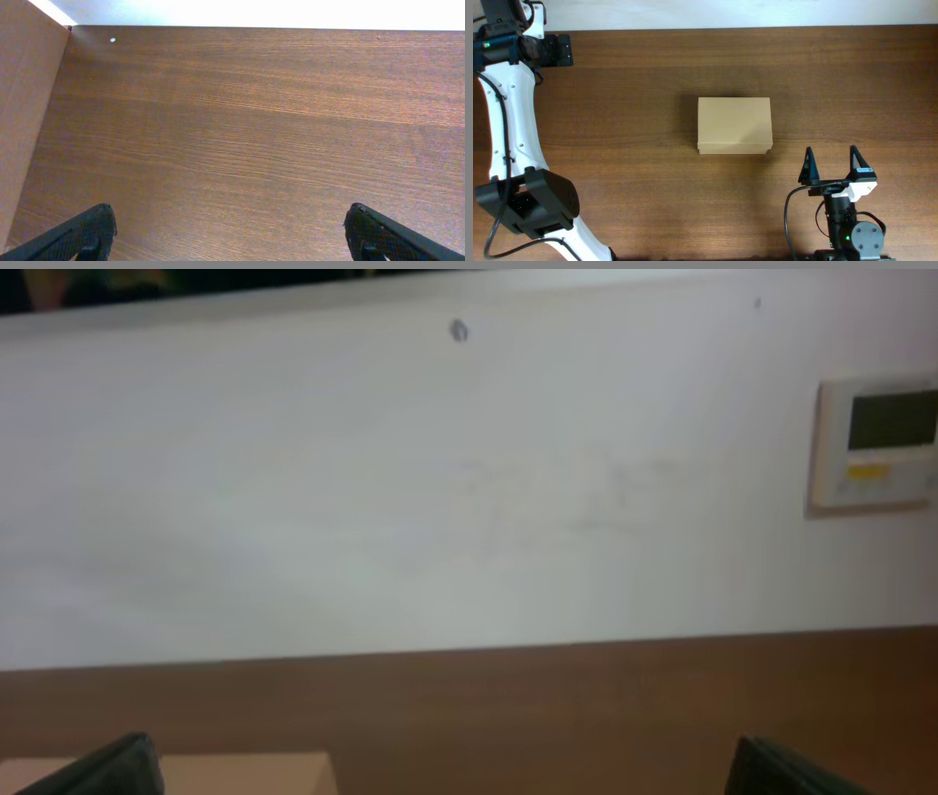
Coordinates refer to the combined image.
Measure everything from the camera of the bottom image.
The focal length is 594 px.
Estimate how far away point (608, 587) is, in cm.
62.7
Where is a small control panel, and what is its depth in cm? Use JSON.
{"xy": [884, 437], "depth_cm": 55.8}
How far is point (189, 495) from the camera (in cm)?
62.1
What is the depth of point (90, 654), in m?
0.68
